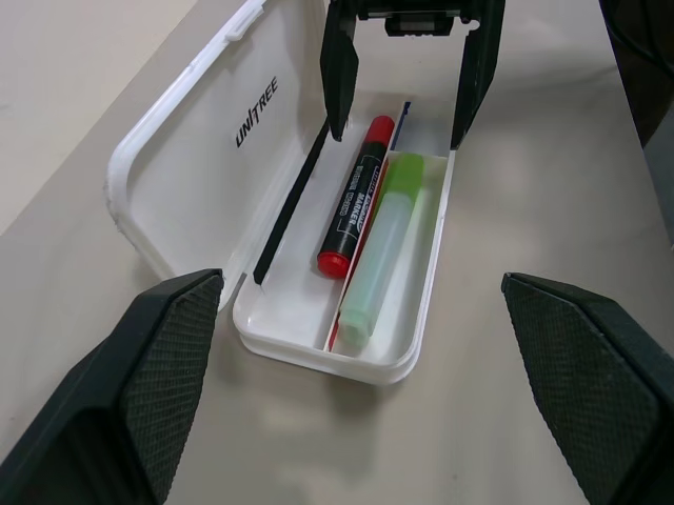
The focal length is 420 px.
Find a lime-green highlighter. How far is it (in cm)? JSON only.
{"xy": [363, 299], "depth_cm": 18.3}
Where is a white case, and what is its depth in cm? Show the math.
Pixel: (197, 195)
Endpoints: (173, 82), (430, 290)
Apparent span = sqrt((430 - 173)**2 + (290 - 82)**2) = 331 px
True span ~ 12.9 cm
Distance from the camera = focal length * true span / apparent span = 420 * 12.9 / 331 = 16.4 cm
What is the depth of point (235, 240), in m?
0.200
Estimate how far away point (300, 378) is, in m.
0.181
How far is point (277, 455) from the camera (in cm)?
16.3
